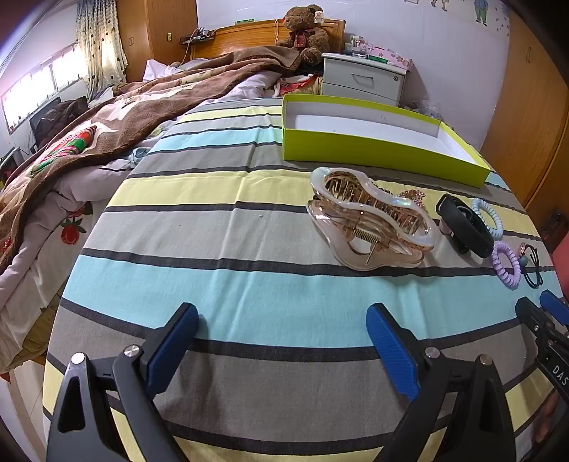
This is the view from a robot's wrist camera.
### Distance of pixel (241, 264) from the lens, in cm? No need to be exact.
Somewhere near 13 cm.

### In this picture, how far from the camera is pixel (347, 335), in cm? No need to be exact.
About 11 cm from the camera.

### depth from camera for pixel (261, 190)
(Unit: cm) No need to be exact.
Pixel (261, 190) sits about 18 cm away.

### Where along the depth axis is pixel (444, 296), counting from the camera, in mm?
Maybe 117 mm.

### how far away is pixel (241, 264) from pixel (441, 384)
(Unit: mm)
Estimated: 122 mm.

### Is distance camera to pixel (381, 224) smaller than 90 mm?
nope

